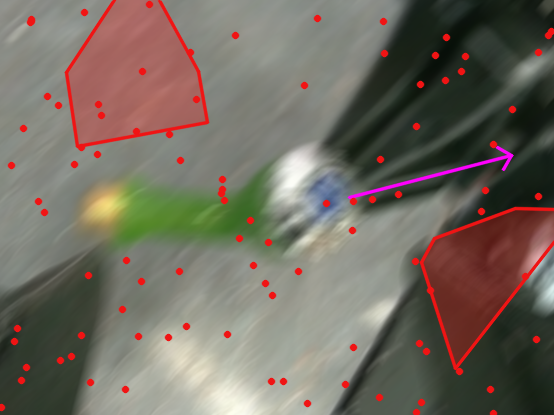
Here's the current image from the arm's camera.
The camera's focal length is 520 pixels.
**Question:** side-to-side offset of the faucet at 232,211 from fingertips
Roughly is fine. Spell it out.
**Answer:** Left: one centimetre.

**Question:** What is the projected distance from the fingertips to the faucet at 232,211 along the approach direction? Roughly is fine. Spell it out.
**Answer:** Four centimetres.

